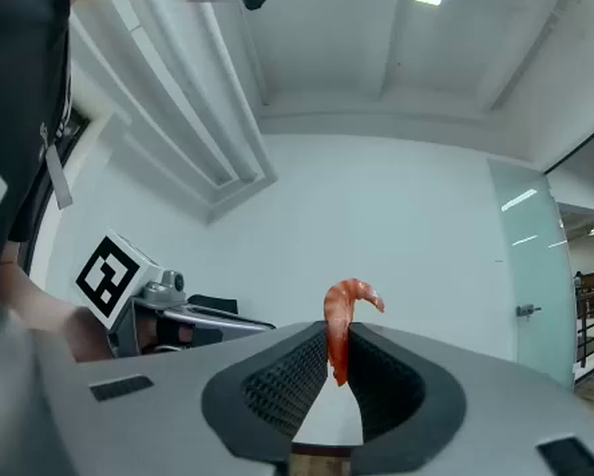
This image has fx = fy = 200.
(1) depth from camera for the orange shrimp
If something is missing from the image, reply "n/a".
Solution: 0.10 metres
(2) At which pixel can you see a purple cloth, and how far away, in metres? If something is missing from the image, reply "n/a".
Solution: n/a
